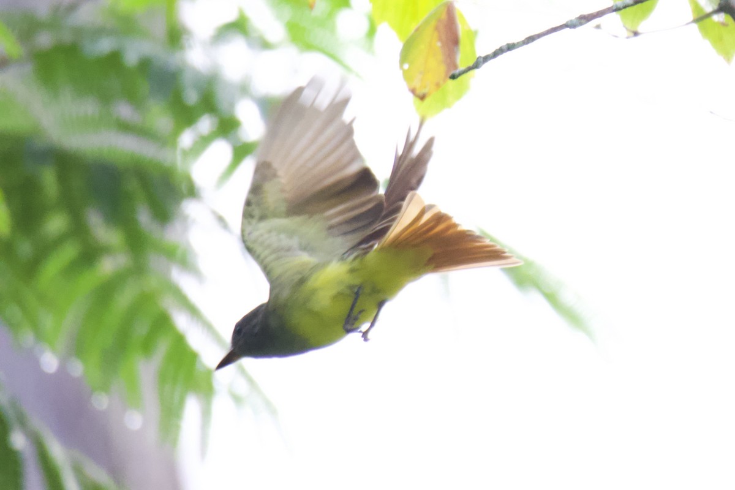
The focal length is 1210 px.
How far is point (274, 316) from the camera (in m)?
0.71
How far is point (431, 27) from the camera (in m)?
0.58
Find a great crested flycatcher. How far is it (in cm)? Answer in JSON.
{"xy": [338, 233], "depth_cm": 74.0}
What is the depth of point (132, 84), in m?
1.10
